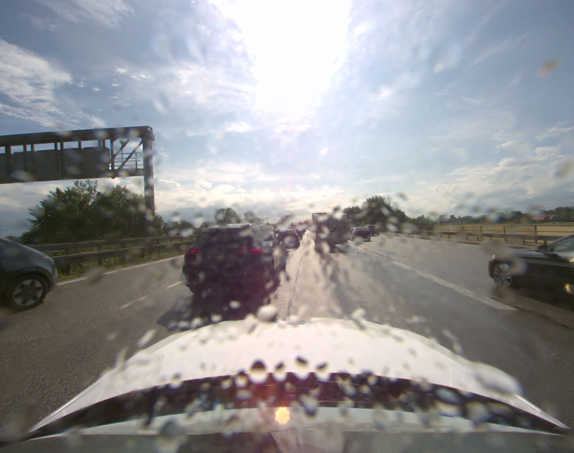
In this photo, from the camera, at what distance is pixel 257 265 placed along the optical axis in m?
4.65

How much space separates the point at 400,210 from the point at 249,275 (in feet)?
204

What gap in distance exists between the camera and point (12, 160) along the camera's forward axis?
16.7m

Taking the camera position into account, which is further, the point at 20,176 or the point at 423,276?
the point at 20,176

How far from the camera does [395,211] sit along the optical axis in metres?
58.8

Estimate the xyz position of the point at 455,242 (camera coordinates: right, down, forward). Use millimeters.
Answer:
(13114, 1249, 18615)

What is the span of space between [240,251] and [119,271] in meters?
7.38

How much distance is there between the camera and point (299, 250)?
15.7m

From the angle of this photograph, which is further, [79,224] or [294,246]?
[79,224]

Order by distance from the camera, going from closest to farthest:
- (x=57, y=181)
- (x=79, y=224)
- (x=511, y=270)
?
1. (x=511, y=270)
2. (x=57, y=181)
3. (x=79, y=224)

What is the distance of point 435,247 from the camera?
604 inches

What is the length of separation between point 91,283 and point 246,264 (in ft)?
18.9

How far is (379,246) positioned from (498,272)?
444 inches

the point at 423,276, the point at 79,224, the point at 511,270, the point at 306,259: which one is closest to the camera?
the point at 511,270

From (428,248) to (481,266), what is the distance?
6556 mm

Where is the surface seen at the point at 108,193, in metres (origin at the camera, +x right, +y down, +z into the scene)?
(-28.34, -5.21, 38.80)

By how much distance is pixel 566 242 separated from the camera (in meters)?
4.16

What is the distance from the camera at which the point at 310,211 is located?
43.6 meters

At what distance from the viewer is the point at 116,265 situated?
1126 centimetres

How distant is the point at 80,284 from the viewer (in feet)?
23.5

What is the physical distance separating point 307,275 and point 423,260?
548 cm

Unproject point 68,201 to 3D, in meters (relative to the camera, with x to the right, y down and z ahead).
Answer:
(-32.20, -3.61, 35.95)
